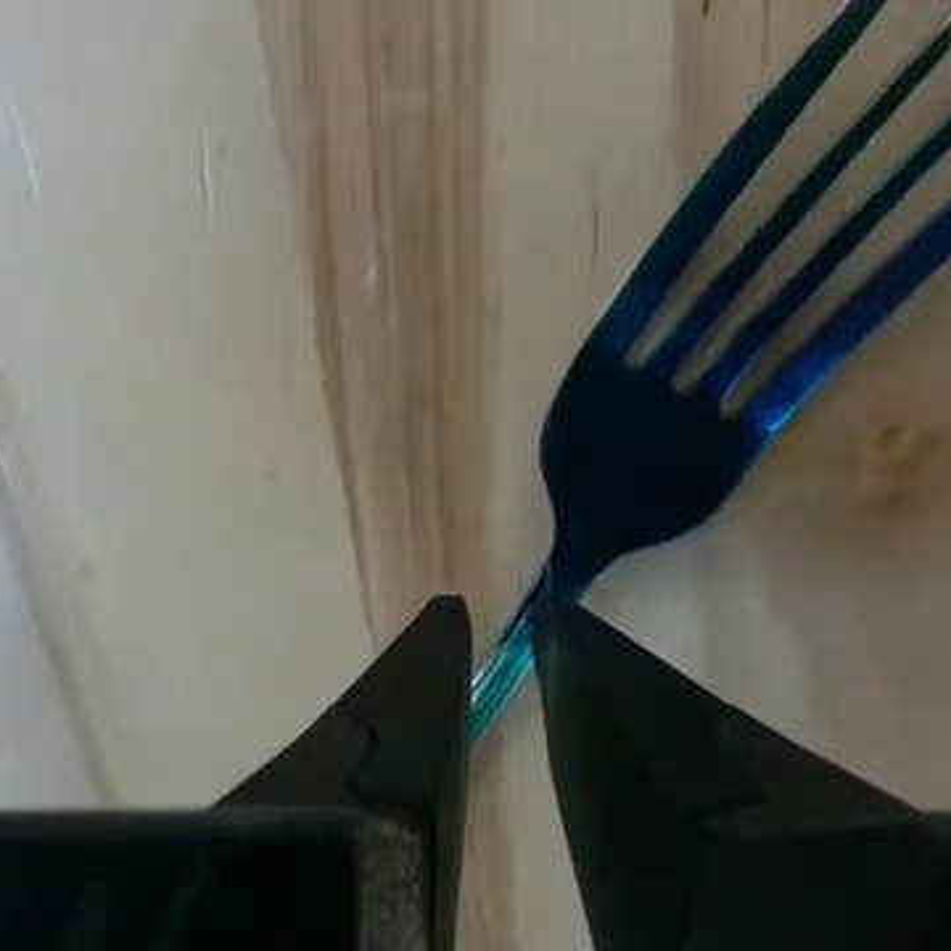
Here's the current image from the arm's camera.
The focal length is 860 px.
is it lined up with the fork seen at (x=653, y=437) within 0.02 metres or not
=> No.
